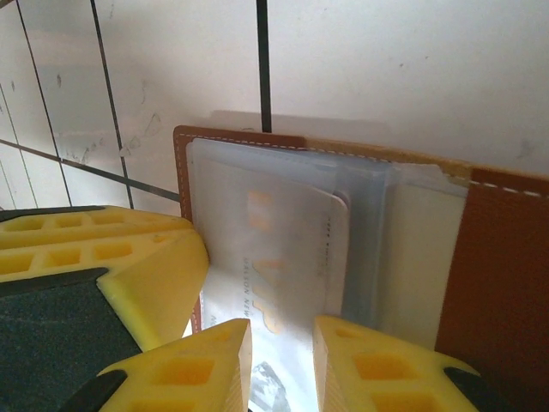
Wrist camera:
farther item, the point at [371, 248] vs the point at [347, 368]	The point at [371, 248]
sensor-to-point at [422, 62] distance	6.9 centimetres
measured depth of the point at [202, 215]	12.2 centimetres
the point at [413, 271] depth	8.1 centimetres
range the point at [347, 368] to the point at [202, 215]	7.6 centimetres
